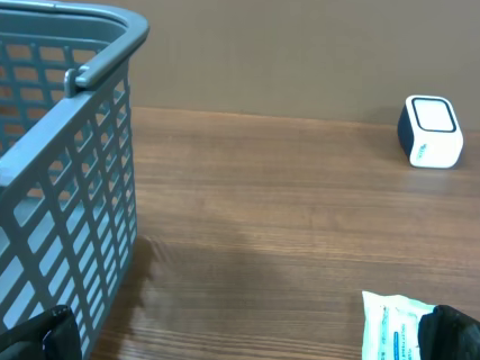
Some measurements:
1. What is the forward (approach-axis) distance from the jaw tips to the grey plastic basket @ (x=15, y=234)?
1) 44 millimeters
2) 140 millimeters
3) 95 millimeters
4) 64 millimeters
3
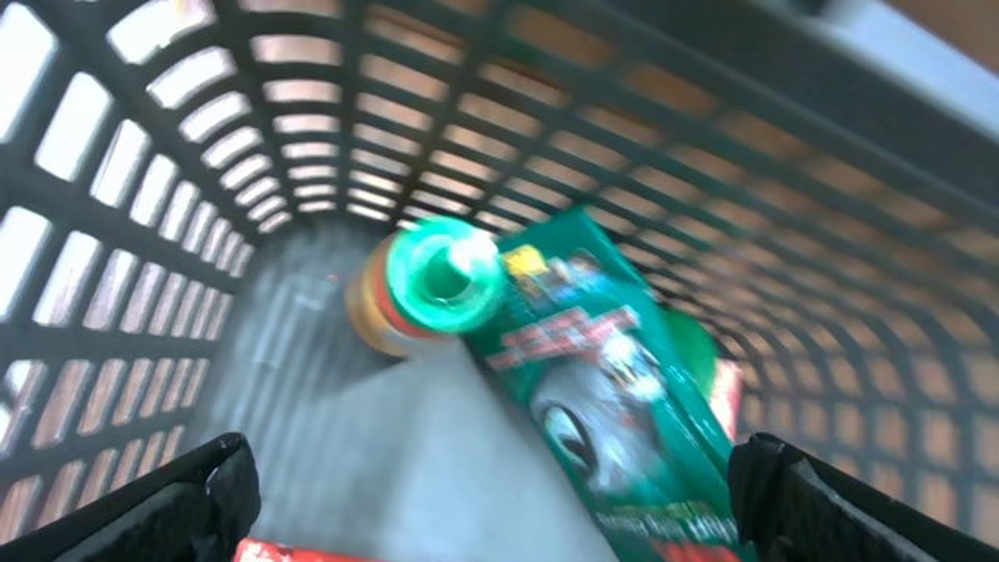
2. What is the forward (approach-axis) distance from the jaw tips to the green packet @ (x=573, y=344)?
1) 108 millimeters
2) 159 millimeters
2
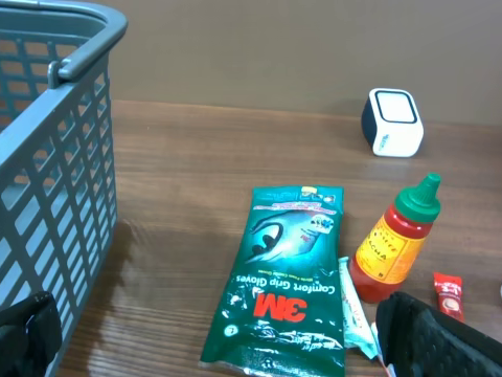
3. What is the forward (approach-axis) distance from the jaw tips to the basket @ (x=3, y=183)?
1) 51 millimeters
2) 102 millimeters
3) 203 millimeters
2
